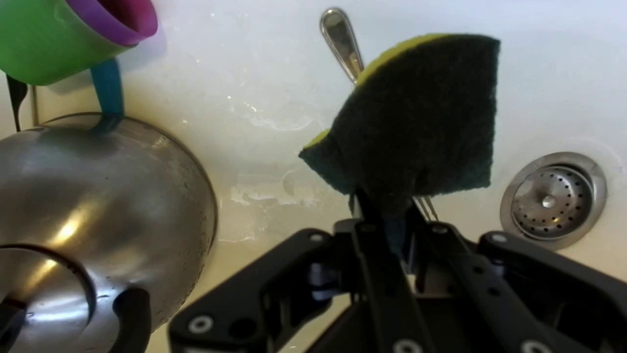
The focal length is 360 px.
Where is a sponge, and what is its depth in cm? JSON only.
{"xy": [425, 112], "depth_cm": 12.4}
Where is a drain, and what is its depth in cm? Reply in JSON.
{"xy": [553, 201], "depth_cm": 37.9}
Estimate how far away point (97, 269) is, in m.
0.23
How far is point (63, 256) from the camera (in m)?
0.22
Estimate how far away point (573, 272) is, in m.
0.10
